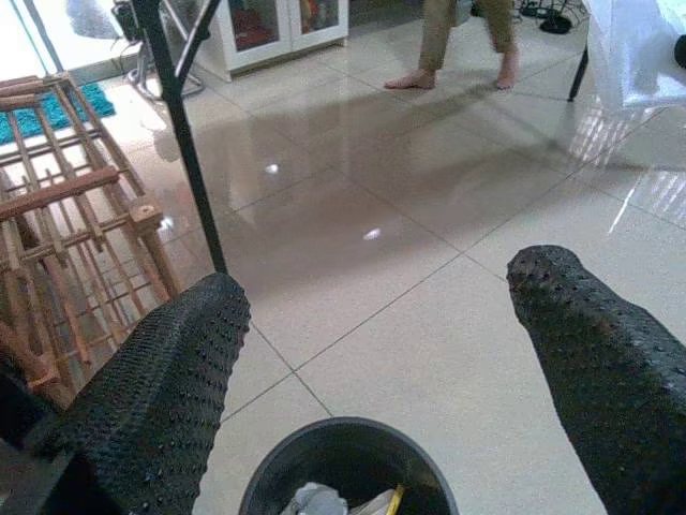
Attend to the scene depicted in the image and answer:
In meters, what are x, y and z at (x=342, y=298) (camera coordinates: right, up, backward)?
(-0.007, -0.085, -0.994)

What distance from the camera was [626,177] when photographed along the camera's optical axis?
1.328 metres

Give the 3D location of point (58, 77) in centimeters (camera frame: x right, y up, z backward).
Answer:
(-52.9, 33.9, -80.0)

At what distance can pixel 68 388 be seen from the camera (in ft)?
2.016

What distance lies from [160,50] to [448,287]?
0.745 meters

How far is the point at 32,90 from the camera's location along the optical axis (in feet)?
2.467

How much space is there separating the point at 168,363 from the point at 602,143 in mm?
1700

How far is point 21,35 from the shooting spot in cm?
158.6

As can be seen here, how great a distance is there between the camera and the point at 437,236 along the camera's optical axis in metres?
1.134

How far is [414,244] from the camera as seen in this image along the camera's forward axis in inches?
43.90

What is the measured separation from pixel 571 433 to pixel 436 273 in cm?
98.8

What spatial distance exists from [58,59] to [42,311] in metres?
1.477

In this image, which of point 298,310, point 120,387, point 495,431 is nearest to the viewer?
point 120,387

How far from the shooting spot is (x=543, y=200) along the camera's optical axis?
1244mm

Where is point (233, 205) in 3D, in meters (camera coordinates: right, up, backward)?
(-0.317, 0.157, -1.231)

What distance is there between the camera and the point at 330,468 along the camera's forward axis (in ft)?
1.961

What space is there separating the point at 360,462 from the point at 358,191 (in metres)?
0.826

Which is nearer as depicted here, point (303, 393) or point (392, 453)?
point (392, 453)

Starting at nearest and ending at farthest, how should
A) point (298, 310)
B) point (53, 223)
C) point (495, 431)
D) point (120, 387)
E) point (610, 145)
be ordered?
1. point (120, 387)
2. point (53, 223)
3. point (495, 431)
4. point (298, 310)
5. point (610, 145)

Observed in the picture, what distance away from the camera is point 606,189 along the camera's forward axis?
1.285 metres

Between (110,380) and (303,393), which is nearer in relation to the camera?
(110,380)

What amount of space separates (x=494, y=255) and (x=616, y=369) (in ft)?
3.532

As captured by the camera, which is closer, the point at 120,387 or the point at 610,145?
the point at 120,387
